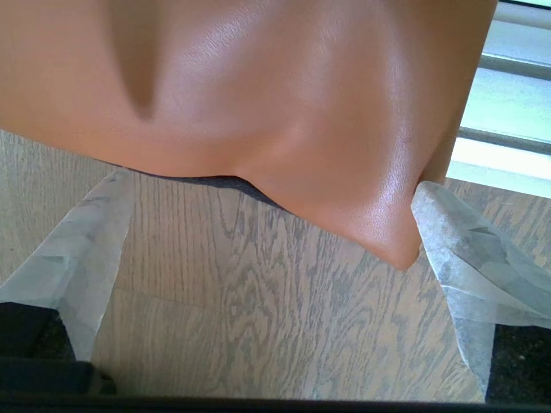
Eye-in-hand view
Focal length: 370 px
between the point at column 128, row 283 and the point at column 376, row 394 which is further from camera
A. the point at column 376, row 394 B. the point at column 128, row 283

A. the point at column 376, row 394

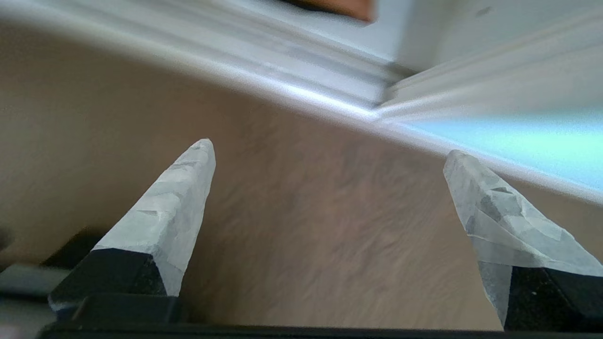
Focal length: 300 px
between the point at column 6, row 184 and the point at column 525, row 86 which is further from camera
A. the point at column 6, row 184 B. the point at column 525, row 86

A. the point at column 6, row 184

